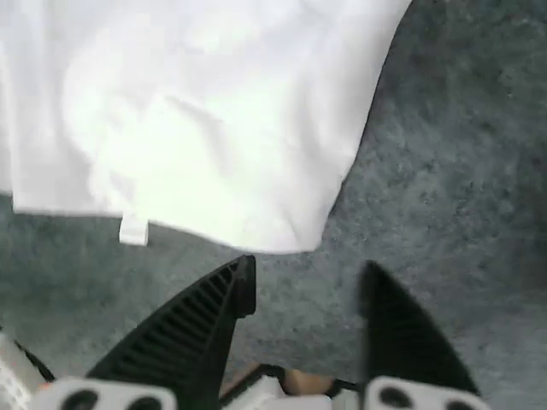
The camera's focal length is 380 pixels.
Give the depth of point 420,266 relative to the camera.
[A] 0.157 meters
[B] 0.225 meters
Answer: B
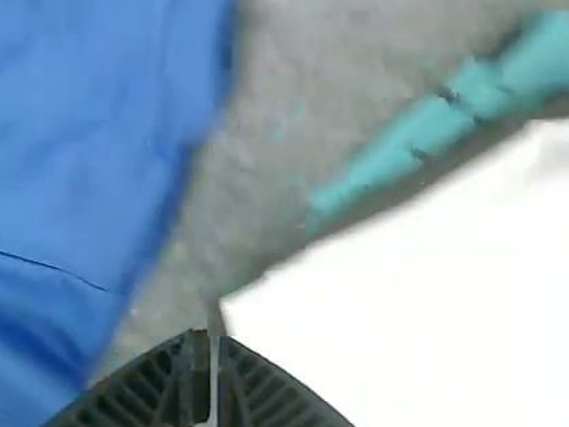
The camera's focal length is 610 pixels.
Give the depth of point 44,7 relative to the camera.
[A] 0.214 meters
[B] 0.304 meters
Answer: A
